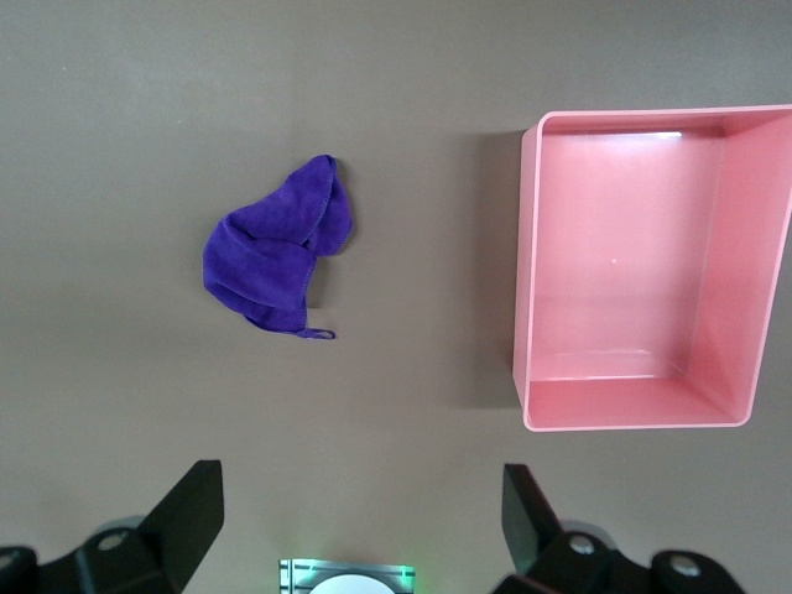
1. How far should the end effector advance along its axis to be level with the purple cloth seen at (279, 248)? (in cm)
36.3 cm
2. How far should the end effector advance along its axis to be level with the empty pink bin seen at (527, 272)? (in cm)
32.9 cm
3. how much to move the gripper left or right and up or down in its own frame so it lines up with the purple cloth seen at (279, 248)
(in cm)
left 11.5 cm, then up 7.3 cm
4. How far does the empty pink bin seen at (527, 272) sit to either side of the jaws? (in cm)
right 14.5 cm
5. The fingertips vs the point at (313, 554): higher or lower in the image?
higher
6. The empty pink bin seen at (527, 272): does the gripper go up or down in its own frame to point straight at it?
up
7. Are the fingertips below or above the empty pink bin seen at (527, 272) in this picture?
below
